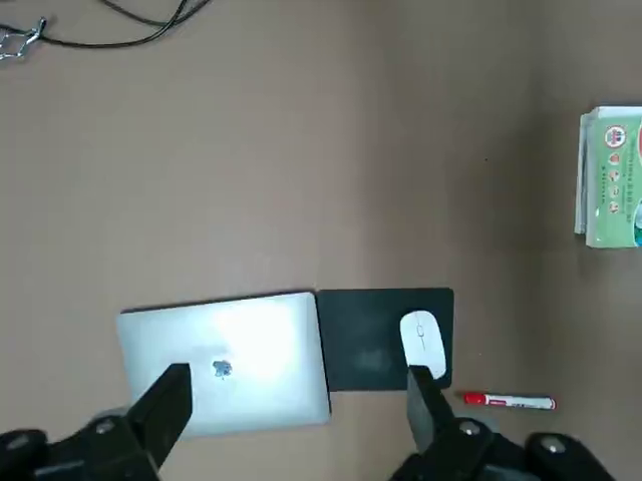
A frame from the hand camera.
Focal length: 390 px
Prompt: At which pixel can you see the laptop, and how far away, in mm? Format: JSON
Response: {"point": [226, 361], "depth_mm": 596}

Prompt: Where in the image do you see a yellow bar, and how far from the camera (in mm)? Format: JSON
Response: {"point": null, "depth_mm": null}

